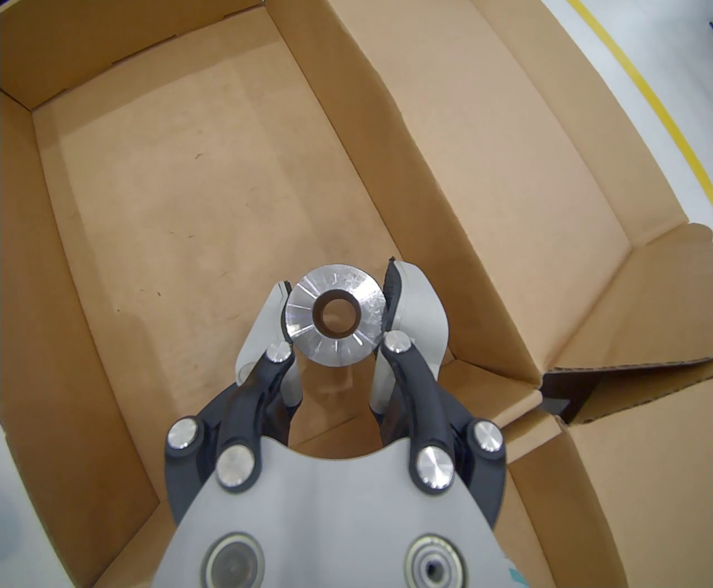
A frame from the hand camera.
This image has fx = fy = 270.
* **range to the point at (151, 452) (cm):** 15.4
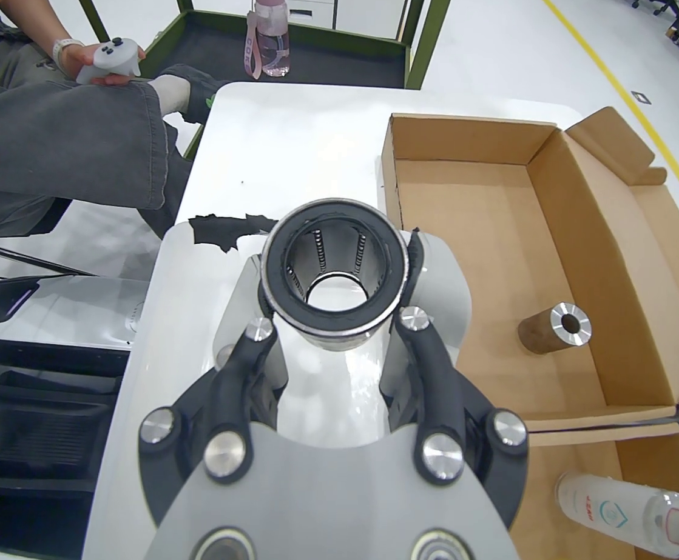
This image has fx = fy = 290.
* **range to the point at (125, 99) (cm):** 40.5
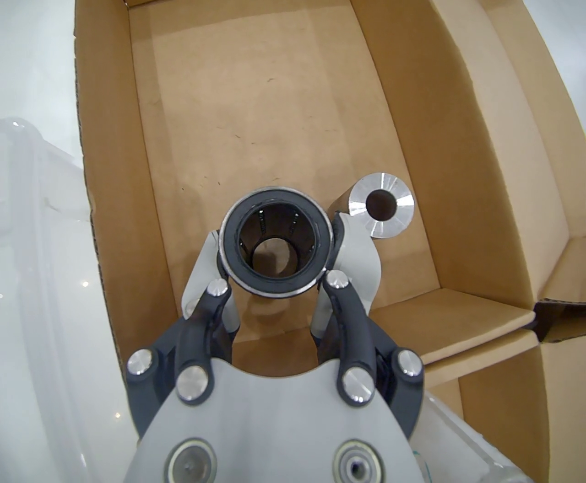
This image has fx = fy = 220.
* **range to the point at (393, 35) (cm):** 15.4
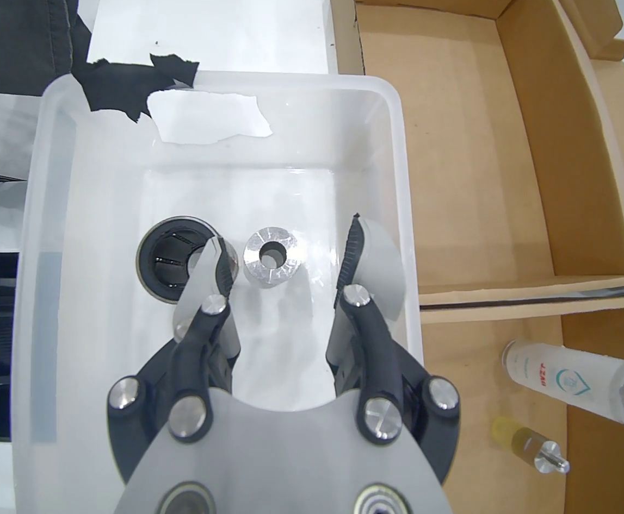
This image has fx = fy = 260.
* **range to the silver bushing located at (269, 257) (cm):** 18.0
